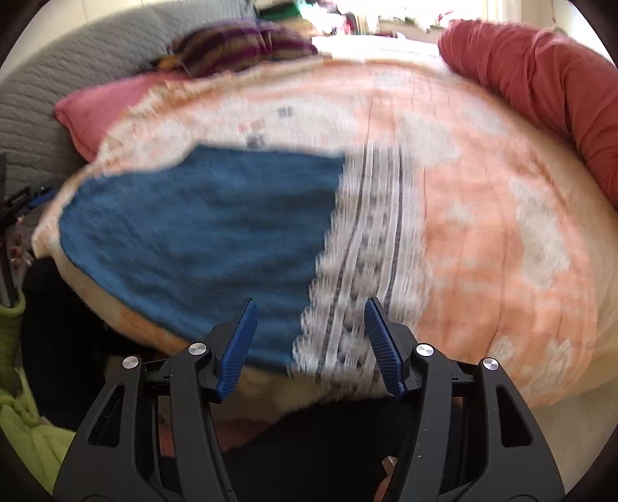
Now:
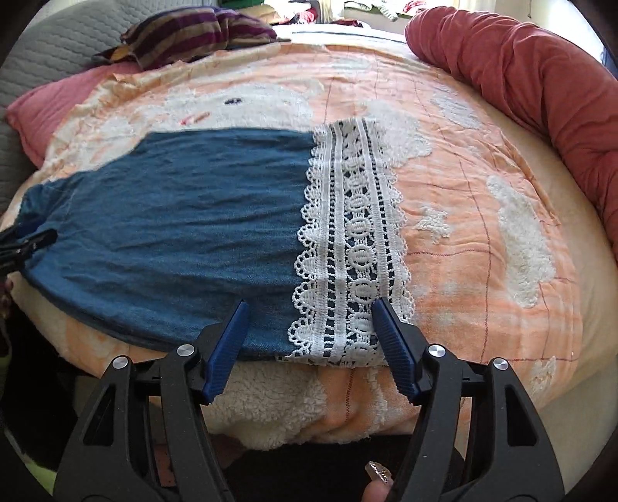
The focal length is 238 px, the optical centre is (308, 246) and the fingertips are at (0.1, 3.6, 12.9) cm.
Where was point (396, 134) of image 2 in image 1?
[429, 141]
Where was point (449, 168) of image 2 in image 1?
[474, 171]
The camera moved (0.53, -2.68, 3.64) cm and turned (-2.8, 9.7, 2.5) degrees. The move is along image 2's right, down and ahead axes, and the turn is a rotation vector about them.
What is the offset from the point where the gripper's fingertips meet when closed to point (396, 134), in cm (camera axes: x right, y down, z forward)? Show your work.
Same point in image 1: (429, 141)
Lens distortion: too large to triangulate
Depth ≈ 24.3 cm
Right of the camera ≈ 10.2 cm
Down from the camera ≈ -13.0 cm
From the fingertips = (right, down, depth) - fingertips = (10.2, -13.0, 24.3) - (0.1, 3.6, 12.9) = (10.1, -16.6, 11.4) cm
Between the fingers? no
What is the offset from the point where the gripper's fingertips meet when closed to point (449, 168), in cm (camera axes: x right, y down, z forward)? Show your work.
Same point in image 1: (474, 171)
Lens distortion: too large to triangulate
Depth ≈ 20.5 cm
Right of the camera ≈ 14.5 cm
Down from the camera ≈ -7.9 cm
From the fingertips = (right, down, depth) - fingertips = (14.5, -7.9, 20.5) - (0.1, 3.6, 12.9) = (14.4, -11.5, 7.6) cm
Between the fingers? no
